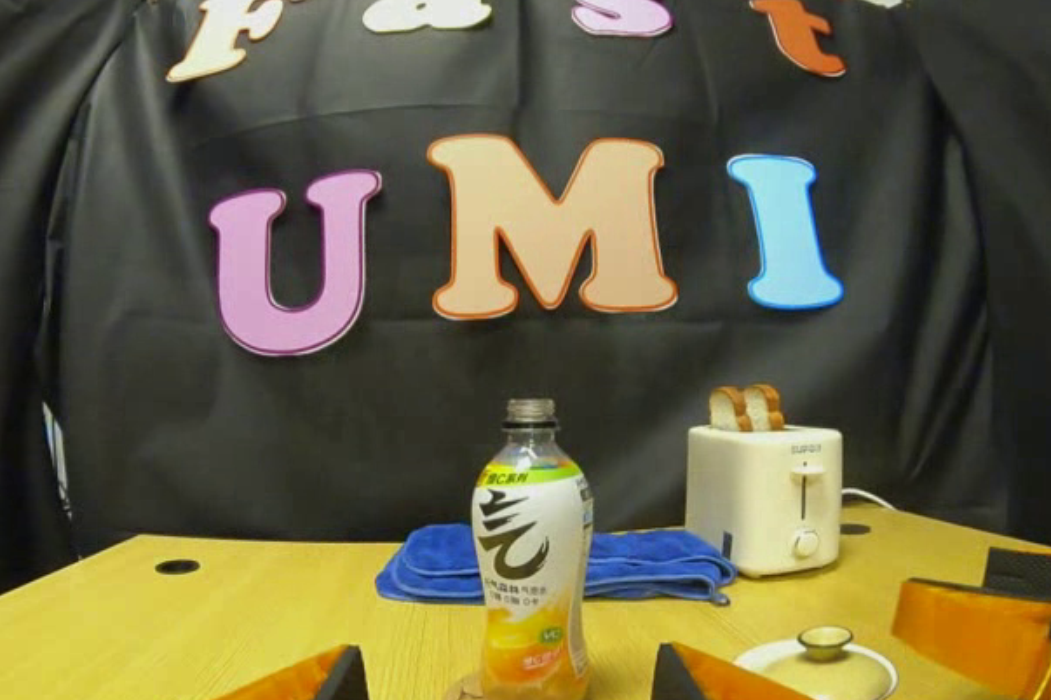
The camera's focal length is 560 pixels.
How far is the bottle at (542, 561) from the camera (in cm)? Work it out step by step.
Real size ≈ 5.3 cm
Opposite edges: (478, 561), (586, 561)
Size in the image = 586 - 478 = 108 px
Depth = focal length · real size / size in the image = 560 · 5.3 / 108 = 27.5 cm
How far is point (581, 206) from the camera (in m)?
0.762
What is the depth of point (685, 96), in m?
0.808
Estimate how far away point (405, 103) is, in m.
0.780
